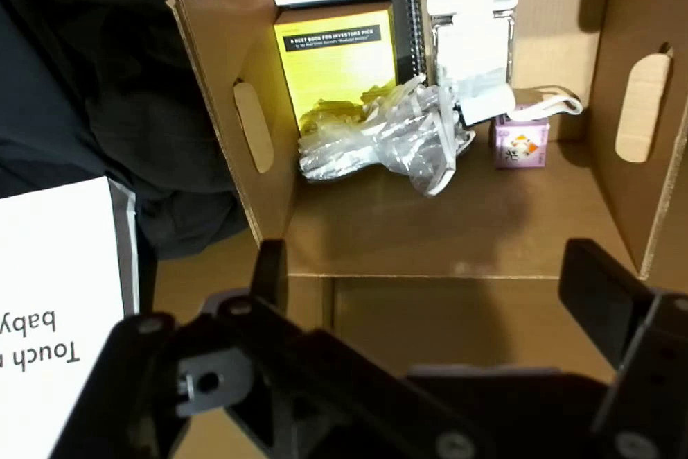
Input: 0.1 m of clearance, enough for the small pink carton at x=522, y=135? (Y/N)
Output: Y
